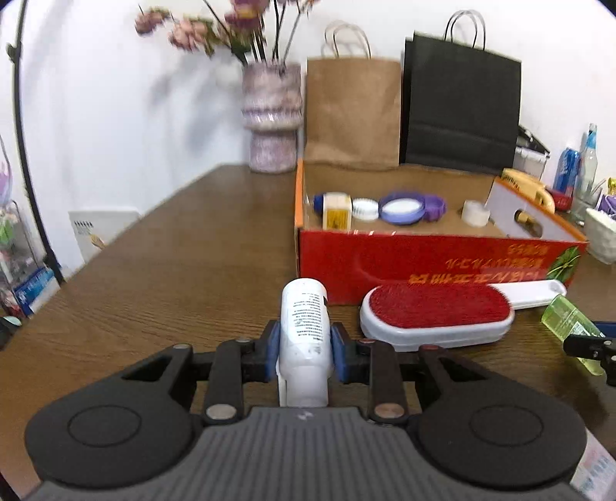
**What distance separates the white bottle at (304, 328) from the camera? Round it. Spell it out.**
Thirteen centimetres.

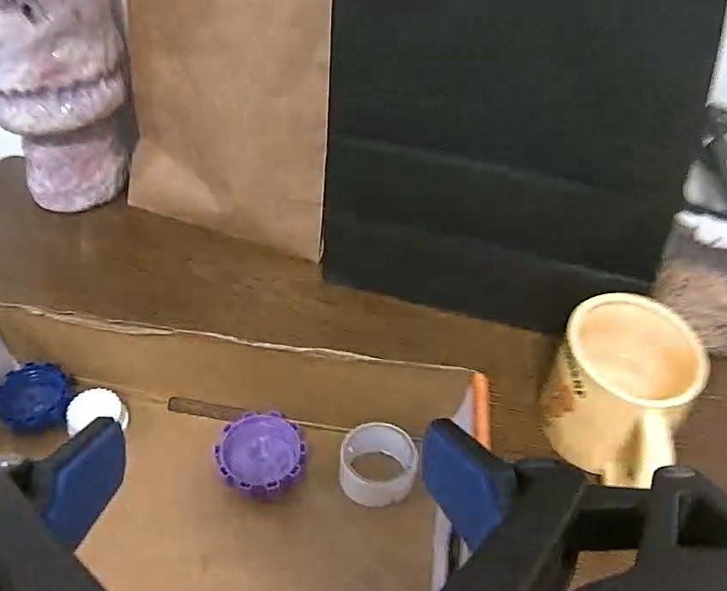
**What distance separates the cardboard box at (241, 347) from the camera? Round it. Spell it out.**
Thirty-seven centimetres.

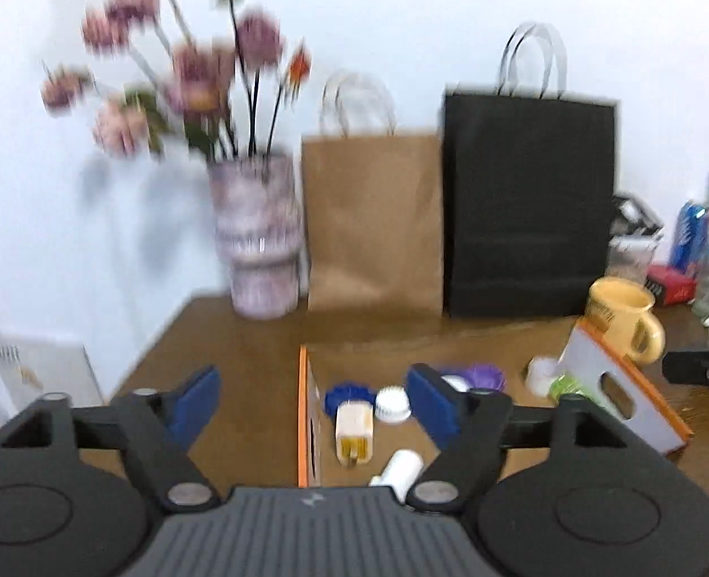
**What distance separates the spot at (496, 233) from the camera? Round it. Spell it out.**
Fifty-six centimetres.

